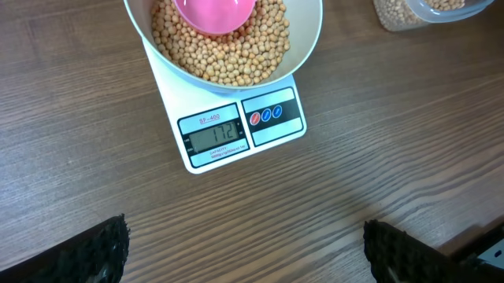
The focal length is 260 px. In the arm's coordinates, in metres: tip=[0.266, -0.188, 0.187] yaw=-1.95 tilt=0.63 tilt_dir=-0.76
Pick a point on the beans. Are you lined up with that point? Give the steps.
Beans: at (228, 58)
Where the gripper would land if lowered straight down: (205, 193)
Offset right in the image ≈ 0.015 m
Offset up in the image ≈ 0.136 m
Image right, in the arm's axes = (cos(yaw), sin(yaw)) = (cos(-1.95), sin(-1.95)) = (-0.370, -0.929)
Image up, in the arm's axes = (-sin(yaw), cos(yaw)) = (0.929, -0.370)
Move = offset right * image right + offset up * image up = 0.015 * (-0.370, -0.929) + 0.136 * (0.929, -0.370) = (0.121, -0.064) m
Goal = tip + move = (0.266, -0.188) + (0.121, -0.064) = (0.387, -0.252) m
Distance to move = sqrt(0.121^2 + (-0.064)^2) = 0.137 m
Lined up (within 0.02 m)? 0.137 >= 0.02, so no
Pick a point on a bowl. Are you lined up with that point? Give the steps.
Bowl: at (310, 39)
Where the gripper would land if lowered straight down: (205, 193)
Offset right in the image ≈ 0.082 m
Offset up in the image ≈ 0.143 m
Image right, in the arm's axes = (cos(yaw), sin(yaw)) = (cos(-1.95), sin(-1.95)) = (-0.370, -0.929)
Image up, in the arm's axes = (-sin(yaw), cos(yaw)) = (0.929, -0.370)
Move = offset right * image right + offset up * image up = 0.082 * (-0.370, -0.929) + 0.143 * (0.929, -0.370) = (0.103, -0.129) m
Goal = tip + move = (0.266, -0.188) + (0.103, -0.129) = (0.369, -0.317) m
Distance to move = sqrt(0.103^2 + (-0.129)^2) = 0.165 m
Lined up (within 0.02 m)? 0.165 >= 0.02, so no
